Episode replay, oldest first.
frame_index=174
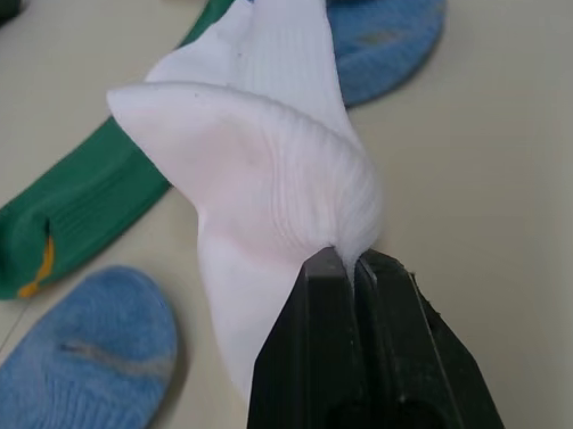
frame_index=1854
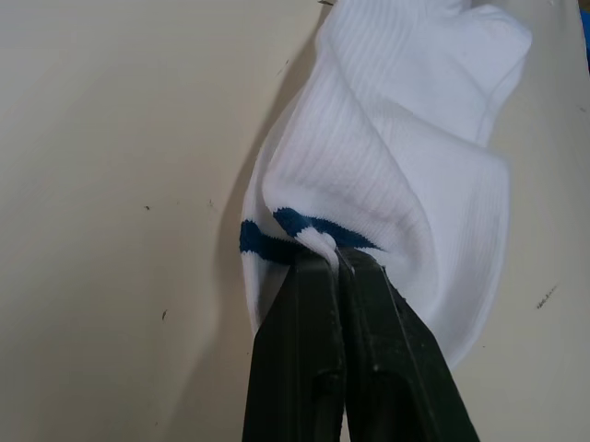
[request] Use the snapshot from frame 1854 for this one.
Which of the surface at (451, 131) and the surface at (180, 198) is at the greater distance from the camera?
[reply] My answer is the surface at (451, 131).
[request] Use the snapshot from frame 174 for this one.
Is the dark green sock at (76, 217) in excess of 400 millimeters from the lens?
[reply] No.
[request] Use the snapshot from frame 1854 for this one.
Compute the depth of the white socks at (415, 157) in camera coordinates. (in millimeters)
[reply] That's 115 millimeters.
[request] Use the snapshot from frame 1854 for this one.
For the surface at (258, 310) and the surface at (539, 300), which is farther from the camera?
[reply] The surface at (539, 300), by depth.
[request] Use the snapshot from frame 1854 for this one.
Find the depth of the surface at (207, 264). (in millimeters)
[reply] Looks like 107 millimeters.
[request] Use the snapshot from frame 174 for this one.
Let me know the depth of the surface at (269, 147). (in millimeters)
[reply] Around 111 millimeters.
